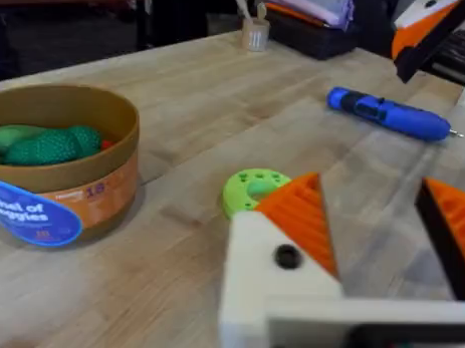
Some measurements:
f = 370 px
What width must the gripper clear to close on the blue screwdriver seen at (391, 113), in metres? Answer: approximately 0.048 metres
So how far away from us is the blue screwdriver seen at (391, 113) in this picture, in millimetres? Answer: approximately 606 millimetres
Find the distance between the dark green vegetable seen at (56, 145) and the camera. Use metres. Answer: approximately 0.284 metres
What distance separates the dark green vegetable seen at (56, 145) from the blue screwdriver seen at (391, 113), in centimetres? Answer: approximately 48.5 centimetres
